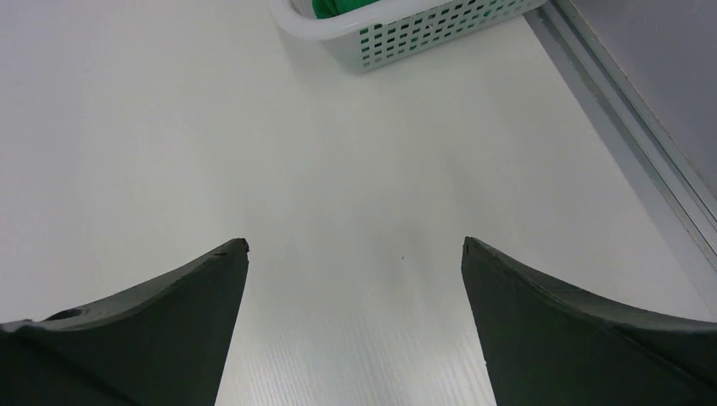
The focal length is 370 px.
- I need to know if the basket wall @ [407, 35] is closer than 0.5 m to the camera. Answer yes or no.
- yes
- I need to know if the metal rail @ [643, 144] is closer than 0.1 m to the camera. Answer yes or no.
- no
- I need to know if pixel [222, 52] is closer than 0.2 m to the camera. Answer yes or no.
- no
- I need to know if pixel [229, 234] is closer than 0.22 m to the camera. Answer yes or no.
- no
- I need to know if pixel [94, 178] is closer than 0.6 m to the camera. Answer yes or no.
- yes
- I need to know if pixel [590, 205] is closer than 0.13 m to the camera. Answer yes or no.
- no
